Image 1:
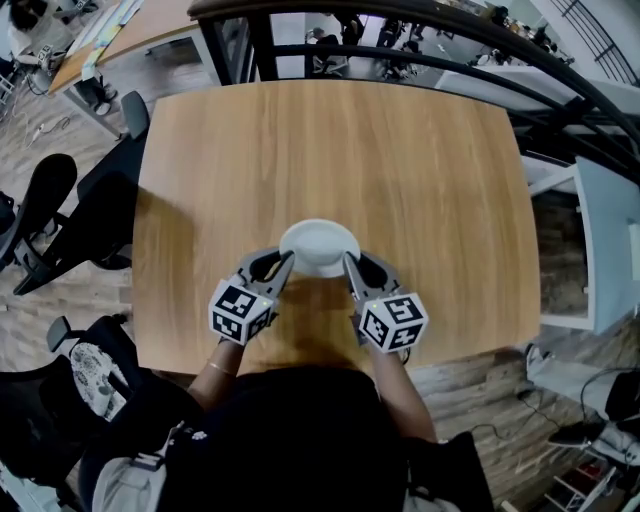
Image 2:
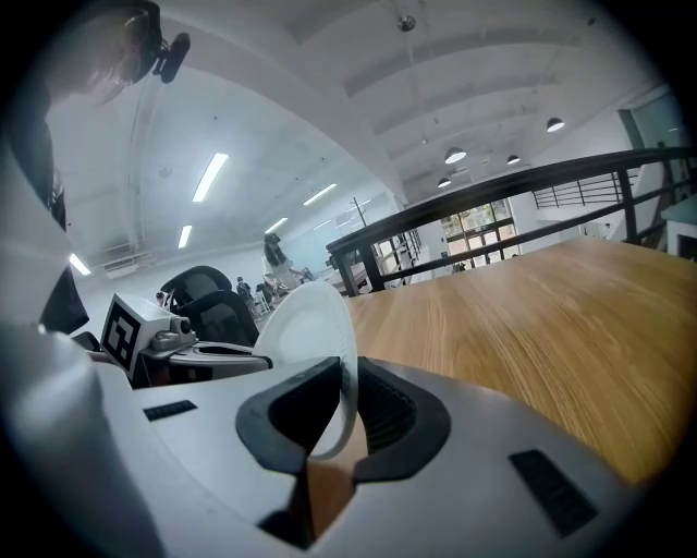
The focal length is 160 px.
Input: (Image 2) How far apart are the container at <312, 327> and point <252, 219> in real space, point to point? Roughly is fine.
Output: about 7.0 m
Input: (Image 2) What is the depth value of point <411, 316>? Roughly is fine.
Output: about 0.4 m
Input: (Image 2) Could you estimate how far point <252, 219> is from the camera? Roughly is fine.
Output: about 5.7 m
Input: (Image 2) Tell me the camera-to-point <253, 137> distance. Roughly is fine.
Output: about 2.4 m
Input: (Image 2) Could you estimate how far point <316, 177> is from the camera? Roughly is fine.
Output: about 4.8 m
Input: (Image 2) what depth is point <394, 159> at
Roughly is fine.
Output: about 4.7 m
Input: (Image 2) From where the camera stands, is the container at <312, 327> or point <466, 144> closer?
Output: the container at <312, 327>
